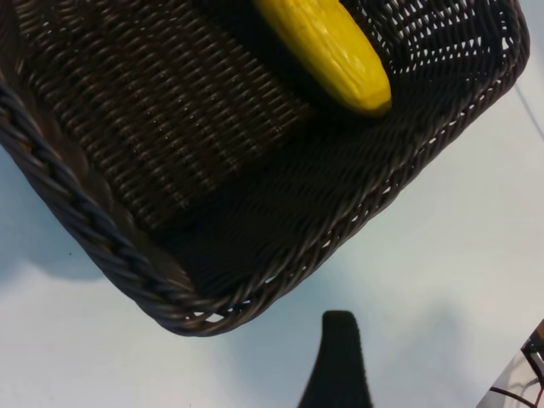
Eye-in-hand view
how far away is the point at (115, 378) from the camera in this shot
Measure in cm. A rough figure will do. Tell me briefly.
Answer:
Seen from the camera, the point at (115, 378) lies at a depth of 24cm.
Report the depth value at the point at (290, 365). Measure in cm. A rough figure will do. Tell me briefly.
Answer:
The depth of the point at (290, 365) is 28cm.
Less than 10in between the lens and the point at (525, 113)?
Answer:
No
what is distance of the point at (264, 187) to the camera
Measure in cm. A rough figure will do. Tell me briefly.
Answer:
The point at (264, 187) appears at a camera distance of 28cm.
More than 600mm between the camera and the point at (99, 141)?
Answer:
No
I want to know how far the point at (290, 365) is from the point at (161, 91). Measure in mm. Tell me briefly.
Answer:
The 3D distance between the point at (290, 365) and the point at (161, 91) comes to 189mm.
